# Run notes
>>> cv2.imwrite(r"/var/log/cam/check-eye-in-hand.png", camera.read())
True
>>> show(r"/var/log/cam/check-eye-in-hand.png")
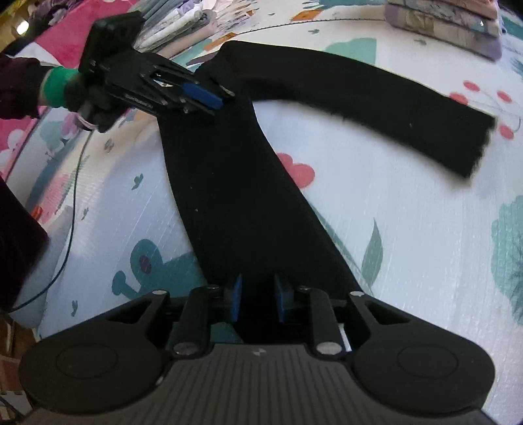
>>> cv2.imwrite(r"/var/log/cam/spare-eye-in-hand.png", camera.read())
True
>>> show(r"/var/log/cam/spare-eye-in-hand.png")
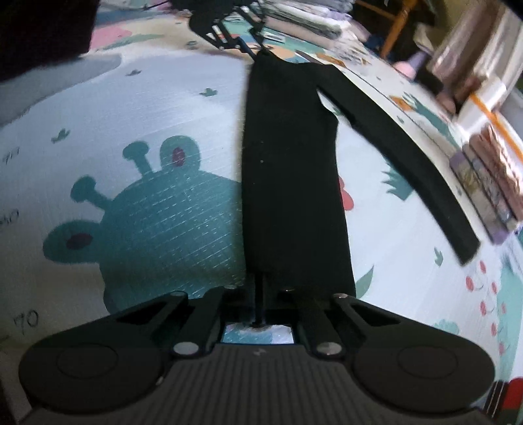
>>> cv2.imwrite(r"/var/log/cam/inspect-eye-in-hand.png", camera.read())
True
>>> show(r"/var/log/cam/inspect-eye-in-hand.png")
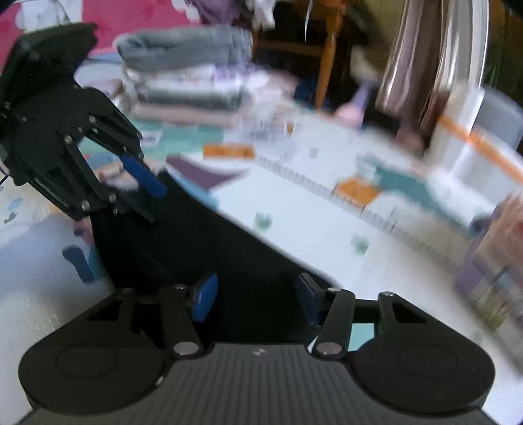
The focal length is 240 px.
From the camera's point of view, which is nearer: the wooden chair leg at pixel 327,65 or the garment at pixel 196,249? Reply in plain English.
The garment is nearer the lens.
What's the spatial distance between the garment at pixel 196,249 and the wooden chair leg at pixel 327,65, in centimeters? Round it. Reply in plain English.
~84 centimeters
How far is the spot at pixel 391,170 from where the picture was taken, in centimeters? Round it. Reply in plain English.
About 47 centimeters.
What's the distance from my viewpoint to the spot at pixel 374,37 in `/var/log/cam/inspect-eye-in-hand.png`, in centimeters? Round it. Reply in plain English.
Close to 75 centimeters.
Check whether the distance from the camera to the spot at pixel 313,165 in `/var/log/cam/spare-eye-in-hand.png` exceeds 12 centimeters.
Yes
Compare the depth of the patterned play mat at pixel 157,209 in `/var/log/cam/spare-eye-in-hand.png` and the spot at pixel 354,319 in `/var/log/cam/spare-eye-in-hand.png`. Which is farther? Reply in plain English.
Looks like the patterned play mat at pixel 157,209 in `/var/log/cam/spare-eye-in-hand.png`.
